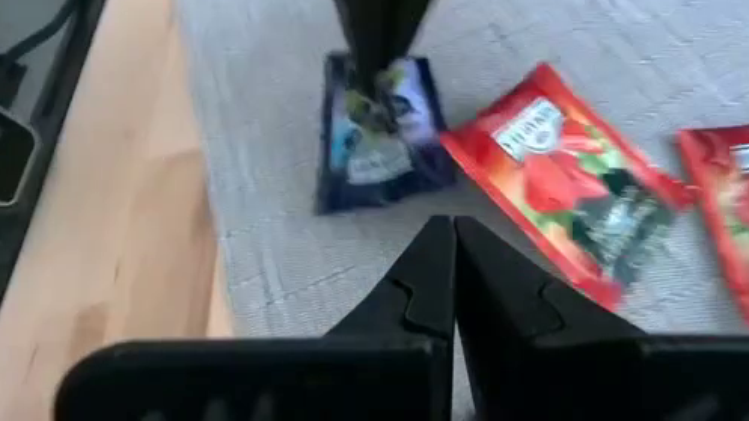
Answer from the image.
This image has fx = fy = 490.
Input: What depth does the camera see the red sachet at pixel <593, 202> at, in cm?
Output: Estimated at 17.3cm.
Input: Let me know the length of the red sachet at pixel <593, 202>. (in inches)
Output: 3.1in or so.
